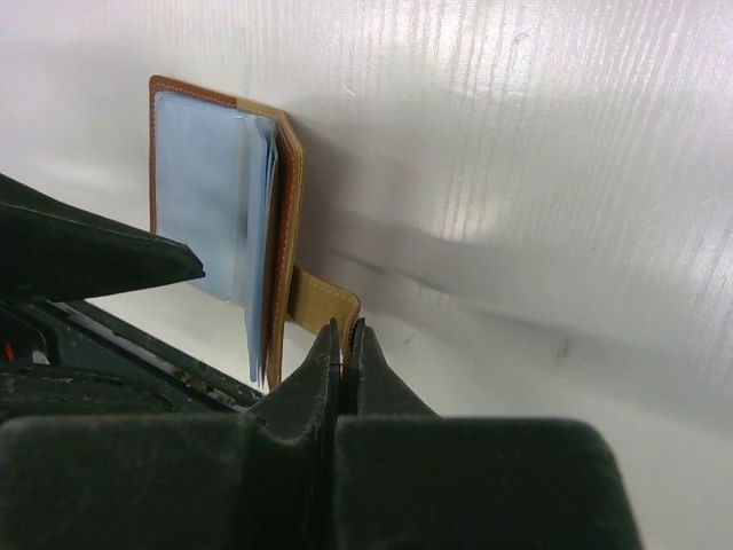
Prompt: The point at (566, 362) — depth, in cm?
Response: Close to 16.0 cm.

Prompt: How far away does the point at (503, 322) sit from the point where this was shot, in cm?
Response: That's 16.8 cm.

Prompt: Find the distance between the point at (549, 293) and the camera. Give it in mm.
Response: That's 157 mm.

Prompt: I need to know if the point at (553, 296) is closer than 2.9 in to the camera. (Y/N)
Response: N

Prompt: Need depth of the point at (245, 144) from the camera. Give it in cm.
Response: 19.4 cm.

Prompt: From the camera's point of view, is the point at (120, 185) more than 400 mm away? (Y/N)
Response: N

